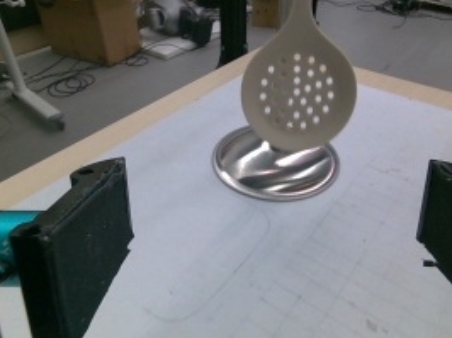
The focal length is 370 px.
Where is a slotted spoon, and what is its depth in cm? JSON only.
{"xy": [299, 90], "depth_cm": 33.0}
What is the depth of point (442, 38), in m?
2.530
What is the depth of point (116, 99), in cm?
186.7
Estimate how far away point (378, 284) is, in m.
0.303
